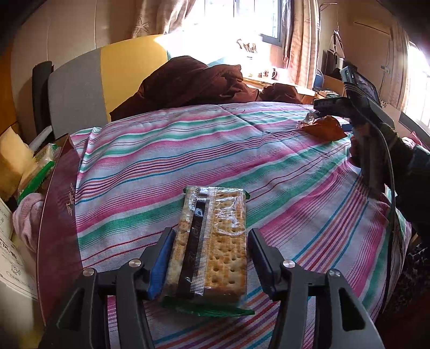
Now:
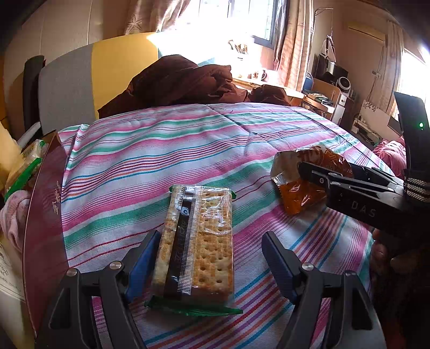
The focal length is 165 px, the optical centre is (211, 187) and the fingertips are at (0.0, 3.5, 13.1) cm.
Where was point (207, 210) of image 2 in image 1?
[221, 211]
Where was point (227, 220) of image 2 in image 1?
[241, 220]
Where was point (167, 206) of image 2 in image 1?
[181, 207]
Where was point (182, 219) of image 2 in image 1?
[195, 220]
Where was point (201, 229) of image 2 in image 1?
[215, 230]
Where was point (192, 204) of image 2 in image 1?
[206, 205]
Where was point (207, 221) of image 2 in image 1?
[220, 222]
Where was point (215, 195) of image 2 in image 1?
[228, 195]
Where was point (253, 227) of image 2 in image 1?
[266, 228]
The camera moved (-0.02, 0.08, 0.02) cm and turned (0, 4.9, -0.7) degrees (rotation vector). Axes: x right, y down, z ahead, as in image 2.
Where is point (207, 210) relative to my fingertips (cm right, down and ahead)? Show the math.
Same point in image 1: (221, 211)
Lens distortion: small
With the camera's turn undone = (221, 211) rotated by (0, -4.9, 0.7) degrees = (207, 211)
Disparity in y = 211 - 210 = 1 px, too small to triangulate
Depth ≈ 12.1 cm
Right of the camera = (x - centre x) * depth / focal length = (207 - 211) * 12.1 / 165 = -0.3 cm
Down from the camera = (y - centre y) * depth / focal length = (210 - 187) * 12.1 / 165 = 1.7 cm
From the fingertips = (right, down, depth) - fingertips = (-0.3, 1.7, 12.1) - (0.0, 3.5, 13.1) = (-0.3, -1.8, -1.0) cm
Between the fingers? no
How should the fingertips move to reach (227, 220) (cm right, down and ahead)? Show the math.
Same point in image 1: (241, 220)
Lens distortion: small
With the camera's turn undone = (241, 220) rotated by (0, -4.9, 0.7) degrees = (226, 220)
Disparity in x = 226 - 227 = -1 px, too small to triangulate
Depth ≈ 11.5 cm
Right of the camera = (x - centre x) * depth / focal length = (227 - 211) * 11.5 / 165 = 1.1 cm
Down from the camera = (y - centre y) * depth / focal length = (220 - 187) * 11.5 / 165 = 2.3 cm
From the fingertips = (right, down, depth) - fingertips = (1.1, 2.3, 11.5) - (0.0, 3.5, 13.1) = (1.1, -1.2, -1.6) cm
Between the fingers? maybe
